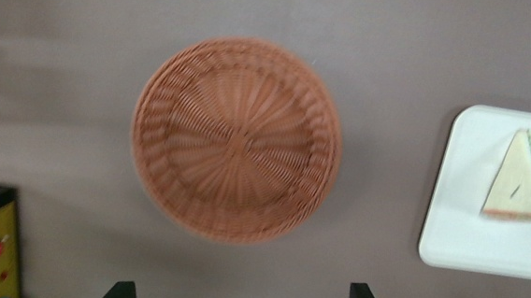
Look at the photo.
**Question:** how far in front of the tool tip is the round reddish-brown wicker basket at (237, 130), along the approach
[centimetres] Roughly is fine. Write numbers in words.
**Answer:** thirty-nine centimetres

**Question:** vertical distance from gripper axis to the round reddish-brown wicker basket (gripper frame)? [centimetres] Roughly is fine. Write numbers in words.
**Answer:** up: five centimetres

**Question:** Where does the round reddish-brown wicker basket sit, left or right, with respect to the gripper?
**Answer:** left

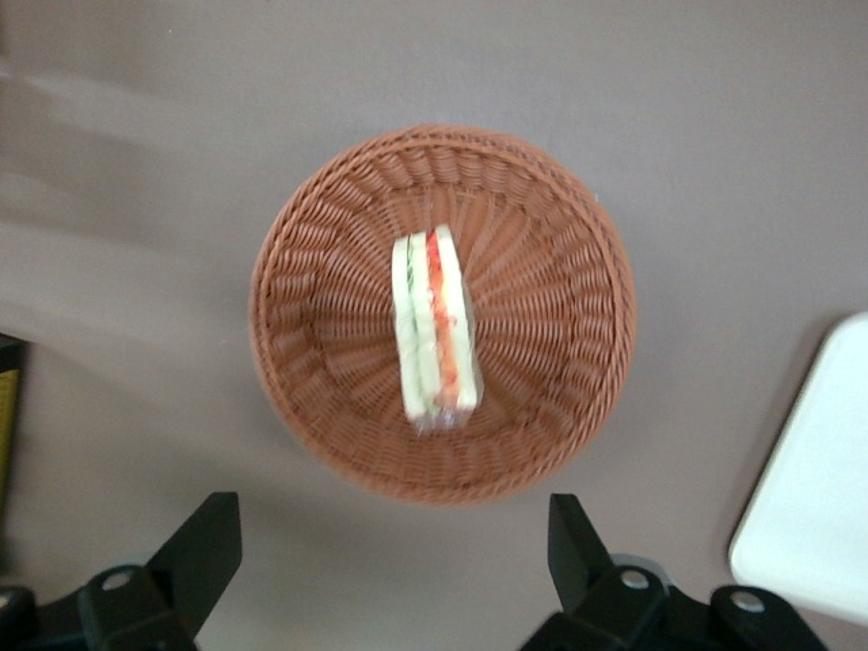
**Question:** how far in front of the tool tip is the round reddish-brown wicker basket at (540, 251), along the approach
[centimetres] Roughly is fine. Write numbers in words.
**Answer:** twenty-eight centimetres

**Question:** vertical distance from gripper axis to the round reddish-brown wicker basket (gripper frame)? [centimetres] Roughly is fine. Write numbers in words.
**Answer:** up: seven centimetres

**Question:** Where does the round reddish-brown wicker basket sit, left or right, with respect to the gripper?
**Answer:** right

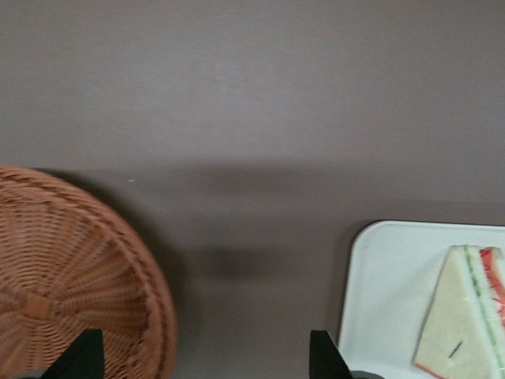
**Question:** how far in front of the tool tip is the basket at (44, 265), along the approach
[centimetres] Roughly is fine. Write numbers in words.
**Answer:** nineteen centimetres

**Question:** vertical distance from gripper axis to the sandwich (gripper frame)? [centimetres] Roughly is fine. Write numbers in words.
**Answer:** down: nine centimetres

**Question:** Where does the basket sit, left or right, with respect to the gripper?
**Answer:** left

